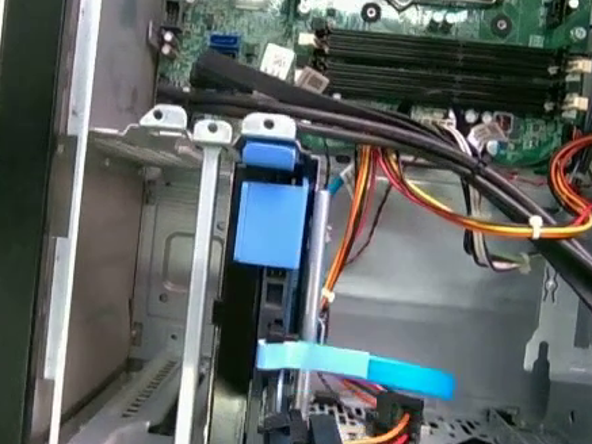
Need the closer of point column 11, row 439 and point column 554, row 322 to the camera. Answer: point column 11, row 439
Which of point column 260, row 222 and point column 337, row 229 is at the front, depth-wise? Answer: point column 260, row 222
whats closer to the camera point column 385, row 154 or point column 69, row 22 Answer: point column 69, row 22
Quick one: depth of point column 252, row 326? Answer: 17.6 cm
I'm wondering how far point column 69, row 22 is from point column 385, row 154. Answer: 15.1 cm
